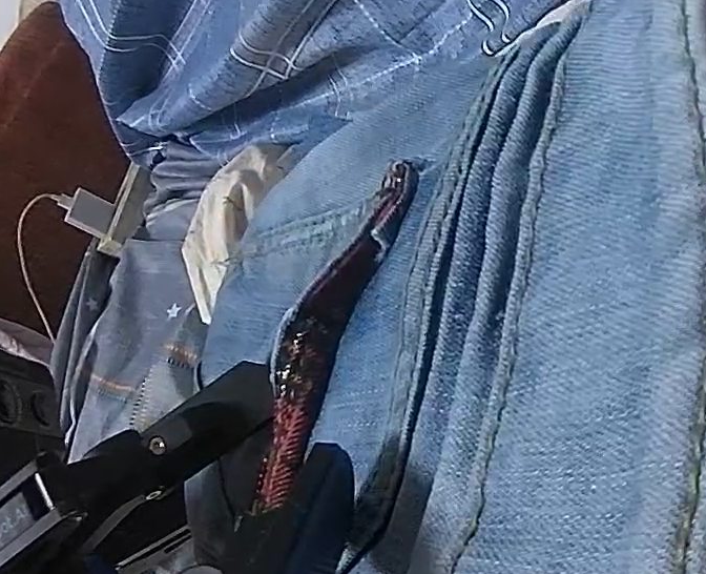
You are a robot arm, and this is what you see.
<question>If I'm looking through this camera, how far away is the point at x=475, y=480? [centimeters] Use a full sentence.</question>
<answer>The point at x=475, y=480 has a depth from the camera of 9.8 cm.</answer>
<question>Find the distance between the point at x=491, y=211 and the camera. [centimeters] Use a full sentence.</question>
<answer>The distance from the camera to the point at x=491, y=211 is 11.5 cm.</answer>
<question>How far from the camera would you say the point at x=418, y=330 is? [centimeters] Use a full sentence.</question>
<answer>From where the picture was taken, the point at x=418, y=330 is about 12.7 cm away.</answer>
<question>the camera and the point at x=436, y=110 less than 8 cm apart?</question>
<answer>No</answer>
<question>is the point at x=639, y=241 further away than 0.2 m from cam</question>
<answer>No</answer>
